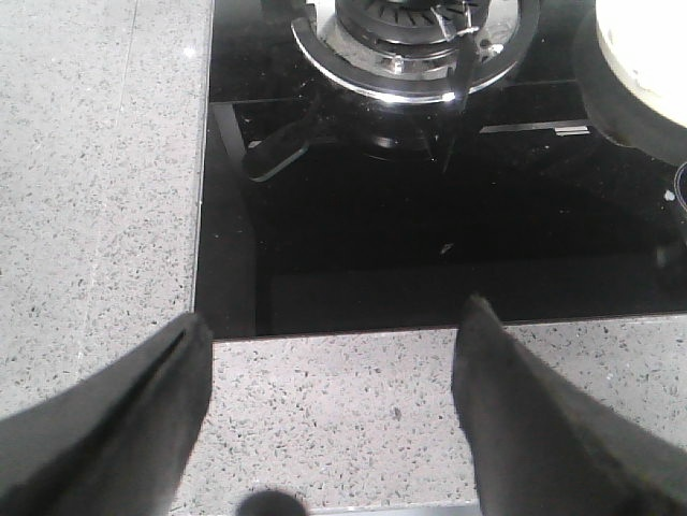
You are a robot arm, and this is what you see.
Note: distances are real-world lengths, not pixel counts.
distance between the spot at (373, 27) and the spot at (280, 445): 10.3 inches
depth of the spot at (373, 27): 13.8 inches
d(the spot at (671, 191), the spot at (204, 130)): 11.7 inches
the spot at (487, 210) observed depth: 12.6 inches
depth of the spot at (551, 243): 12.2 inches
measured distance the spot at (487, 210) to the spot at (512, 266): 1.5 inches
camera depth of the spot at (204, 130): 13.9 inches
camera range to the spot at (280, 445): 10.4 inches
